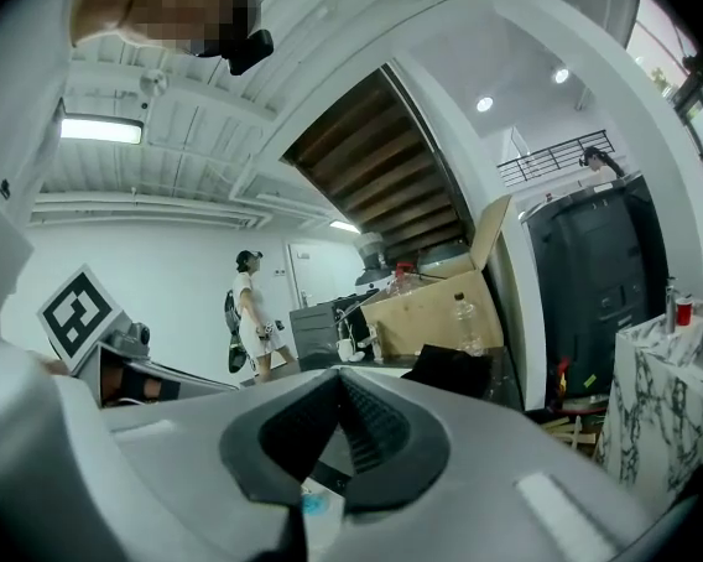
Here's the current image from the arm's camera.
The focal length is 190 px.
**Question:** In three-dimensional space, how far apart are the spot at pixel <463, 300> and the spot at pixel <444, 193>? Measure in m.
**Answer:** About 1.928 metres.

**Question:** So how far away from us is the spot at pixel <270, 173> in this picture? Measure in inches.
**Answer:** It's 69.5 inches away.

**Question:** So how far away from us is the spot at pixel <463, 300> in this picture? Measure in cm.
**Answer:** It's roughly 56.0 centimetres from the lens.

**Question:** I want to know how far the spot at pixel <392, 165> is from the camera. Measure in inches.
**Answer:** 71.6 inches.

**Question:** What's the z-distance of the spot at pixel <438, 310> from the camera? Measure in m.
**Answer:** Roughly 0.662 metres.

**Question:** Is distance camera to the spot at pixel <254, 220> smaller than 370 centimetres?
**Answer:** yep

